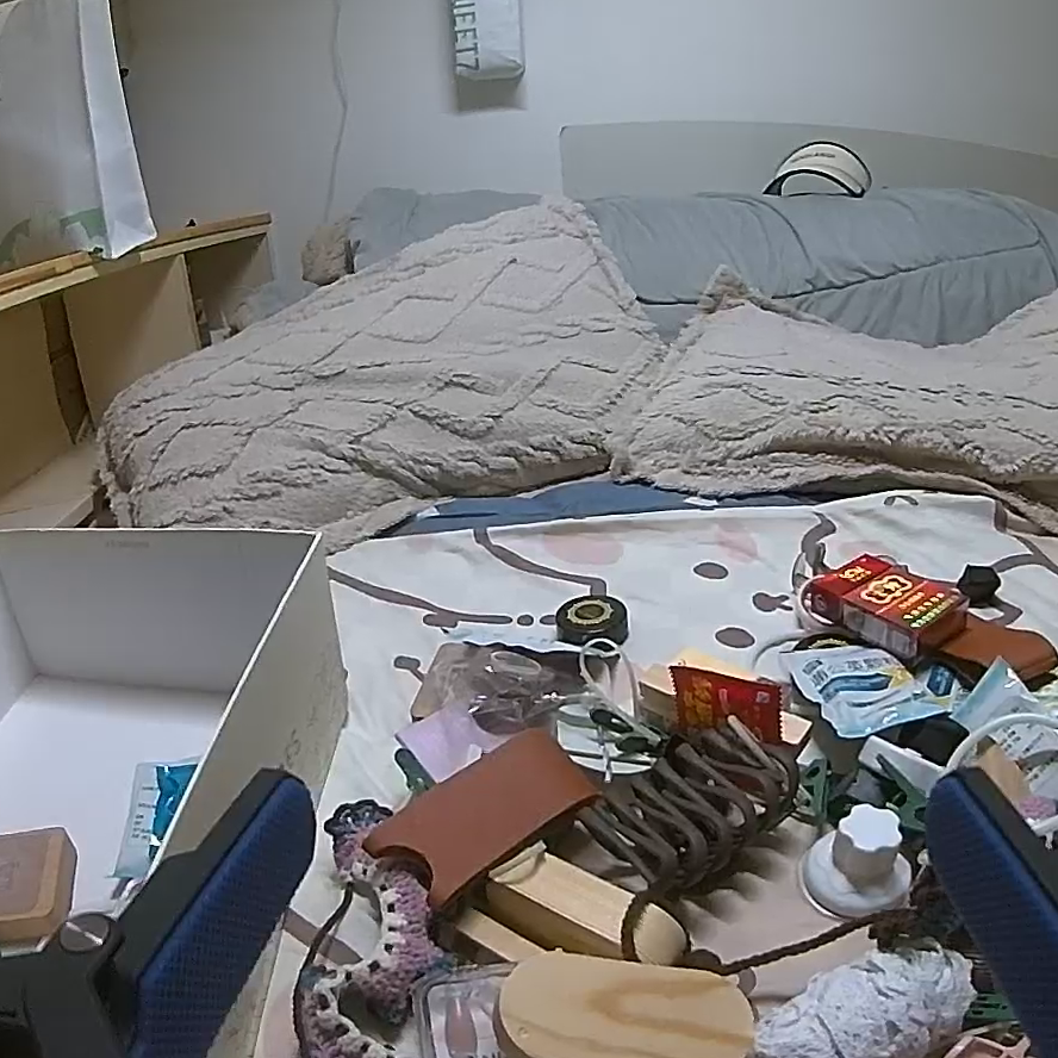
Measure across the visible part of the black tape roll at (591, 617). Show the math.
Actual size ~ 4.7 cm
Edges: (555, 621), (627, 619)
Size in pixels = sqrt((627 - 555)**2 + (621 - 619)**2) = 72 px
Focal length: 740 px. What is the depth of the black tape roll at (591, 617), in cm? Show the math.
Distance from the camera = focal length * actual size / size in pixels = 740 * 4.7 / 72 = 48.3 cm
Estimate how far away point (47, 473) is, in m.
0.815
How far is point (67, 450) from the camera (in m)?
0.900
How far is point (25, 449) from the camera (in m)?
0.812
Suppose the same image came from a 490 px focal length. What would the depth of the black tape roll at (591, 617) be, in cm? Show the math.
Distance from the camera = focal length * actual size / size in pixels = 490 * 4.7 / 72 = 32.0 cm
